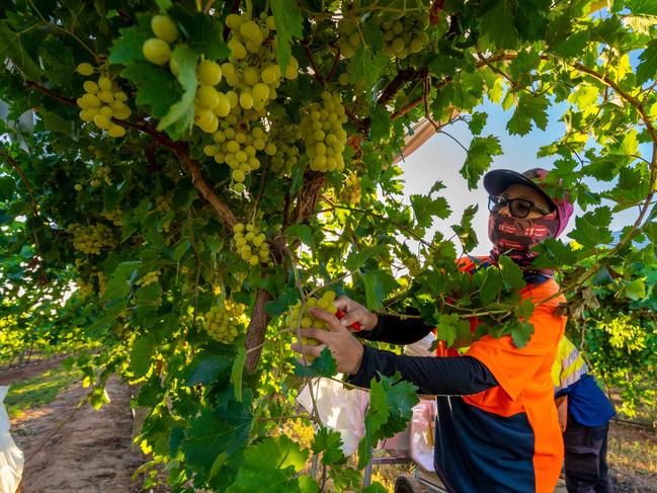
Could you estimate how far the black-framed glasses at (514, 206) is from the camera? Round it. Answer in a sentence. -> The camera sees the black-framed glasses at (514, 206) at a depth of 121 centimeters.
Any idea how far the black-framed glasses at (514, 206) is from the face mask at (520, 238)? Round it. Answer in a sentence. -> A string stretched from the black-framed glasses at (514, 206) to the face mask at (520, 238) would measure 9 centimeters.
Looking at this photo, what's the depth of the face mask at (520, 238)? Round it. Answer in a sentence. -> The face mask at (520, 238) sits 119 centimeters from the camera.
